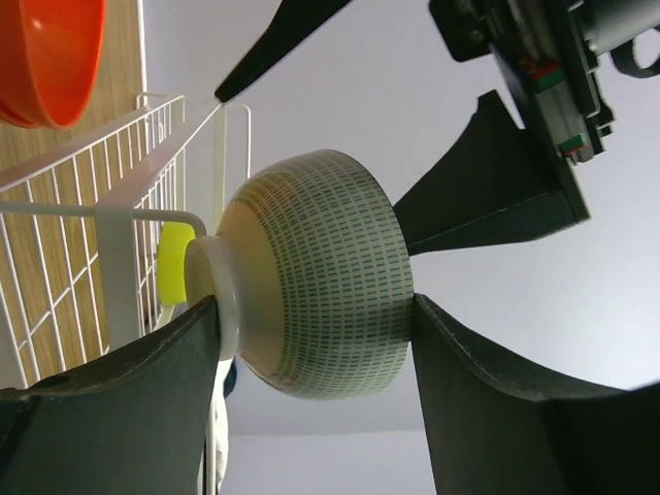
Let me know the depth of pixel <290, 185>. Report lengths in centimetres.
Maybe 13.9 cm.
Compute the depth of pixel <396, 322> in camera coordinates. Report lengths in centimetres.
I'd say 12.9 cm.
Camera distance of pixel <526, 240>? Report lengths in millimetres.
Looks like 158 mm.
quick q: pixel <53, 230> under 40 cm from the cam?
Yes.
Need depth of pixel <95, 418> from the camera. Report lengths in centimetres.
Its depth is about 6.6 cm.
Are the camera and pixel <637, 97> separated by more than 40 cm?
Yes.
